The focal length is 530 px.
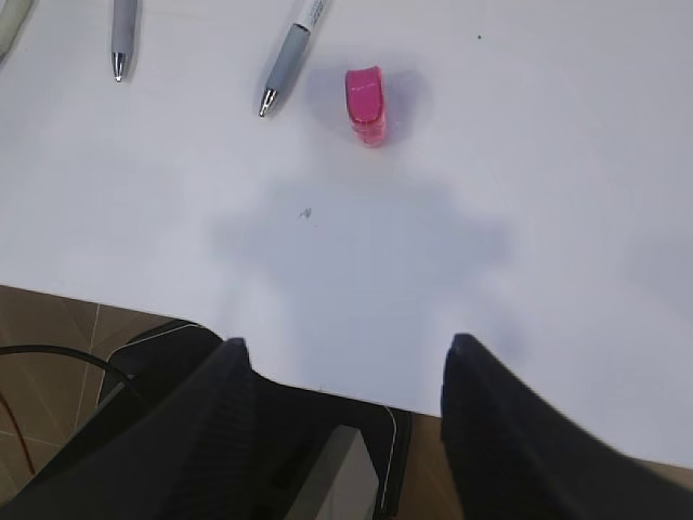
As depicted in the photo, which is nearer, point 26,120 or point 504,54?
point 504,54

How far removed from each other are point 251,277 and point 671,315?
22.4 centimetres

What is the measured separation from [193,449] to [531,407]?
0.174 feet

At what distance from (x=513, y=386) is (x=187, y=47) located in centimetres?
30.0

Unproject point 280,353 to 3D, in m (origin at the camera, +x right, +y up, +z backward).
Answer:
(-0.038, -0.065, -0.302)

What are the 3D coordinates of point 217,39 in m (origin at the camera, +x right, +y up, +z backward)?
(-0.079, 0.121, -0.323)

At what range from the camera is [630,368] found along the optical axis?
274 mm

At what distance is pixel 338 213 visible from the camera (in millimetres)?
304

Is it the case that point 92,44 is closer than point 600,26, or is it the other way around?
point 600,26

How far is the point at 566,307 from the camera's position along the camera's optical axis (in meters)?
0.281

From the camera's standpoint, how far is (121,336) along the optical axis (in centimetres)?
109.4

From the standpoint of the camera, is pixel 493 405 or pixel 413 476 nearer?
pixel 493 405

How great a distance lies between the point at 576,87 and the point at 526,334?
5.37 inches

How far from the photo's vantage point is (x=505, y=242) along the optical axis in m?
0.289

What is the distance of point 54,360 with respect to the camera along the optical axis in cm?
112.8

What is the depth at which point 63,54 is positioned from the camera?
33.7 cm

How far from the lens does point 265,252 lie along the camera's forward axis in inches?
12.13
